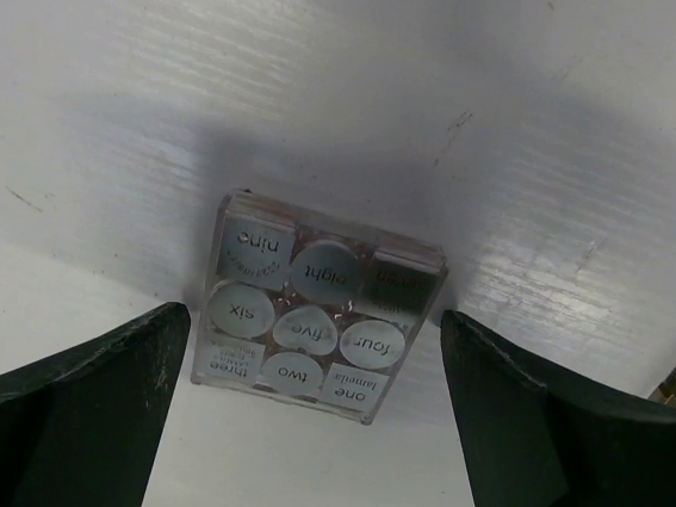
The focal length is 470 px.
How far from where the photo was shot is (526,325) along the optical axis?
0.151 metres

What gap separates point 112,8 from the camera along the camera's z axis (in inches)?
4.29

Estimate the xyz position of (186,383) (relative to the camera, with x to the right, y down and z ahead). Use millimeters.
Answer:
(-57, 49, 173)

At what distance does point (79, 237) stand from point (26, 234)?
0.017 metres

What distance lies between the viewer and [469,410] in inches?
4.68

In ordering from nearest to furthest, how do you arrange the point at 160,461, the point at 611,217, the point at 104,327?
1. the point at 611,217
2. the point at 104,327
3. the point at 160,461

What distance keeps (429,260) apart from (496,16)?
0.062 meters

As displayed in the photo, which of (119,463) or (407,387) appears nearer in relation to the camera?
(119,463)

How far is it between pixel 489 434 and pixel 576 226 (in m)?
0.065

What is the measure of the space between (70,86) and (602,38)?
0.129 m

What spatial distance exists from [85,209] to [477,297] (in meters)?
0.121

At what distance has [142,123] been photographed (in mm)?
123

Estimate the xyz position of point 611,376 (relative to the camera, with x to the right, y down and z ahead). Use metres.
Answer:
(0.094, 0.042, 0.160)

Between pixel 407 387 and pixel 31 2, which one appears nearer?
pixel 31 2

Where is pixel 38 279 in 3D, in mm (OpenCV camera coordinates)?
(-99, 9, 151)

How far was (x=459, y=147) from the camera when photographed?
122mm

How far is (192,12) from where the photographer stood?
0.109 m

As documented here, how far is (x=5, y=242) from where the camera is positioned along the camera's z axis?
0.144 m

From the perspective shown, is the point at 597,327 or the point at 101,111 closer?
the point at 101,111

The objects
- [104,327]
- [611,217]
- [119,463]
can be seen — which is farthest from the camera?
[104,327]

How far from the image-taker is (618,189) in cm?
12.5

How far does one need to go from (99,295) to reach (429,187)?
0.112 metres

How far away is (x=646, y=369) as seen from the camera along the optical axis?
0.157m
